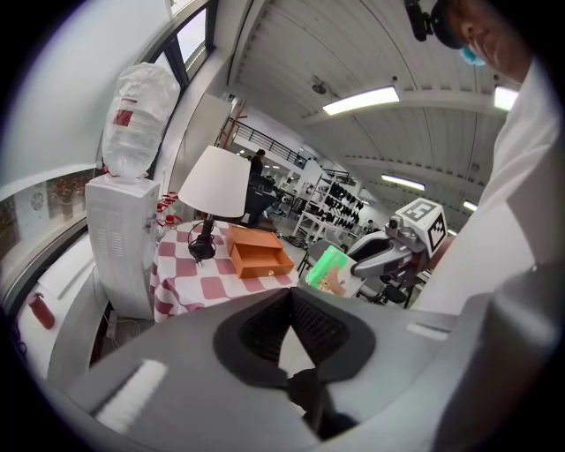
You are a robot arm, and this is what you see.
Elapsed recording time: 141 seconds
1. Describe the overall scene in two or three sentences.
A wide-angle view shows a bright indoor workspace with a high ribbed ceiling, strip lights and shelving in the background. Beyond the gripper in the foreground is a table with a checked cloth, holding a lamp and an open box. A person in white stands at the right, near a second gripper-like device with a black-and-white marker.
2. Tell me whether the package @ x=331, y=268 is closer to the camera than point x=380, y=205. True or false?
True
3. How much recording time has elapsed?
The elapsed recording time is 141 seconds.
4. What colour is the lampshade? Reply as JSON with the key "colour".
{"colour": "white"}
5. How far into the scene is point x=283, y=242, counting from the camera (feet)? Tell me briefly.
9.5 ft.
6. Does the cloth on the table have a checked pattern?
Yes, it's checked.
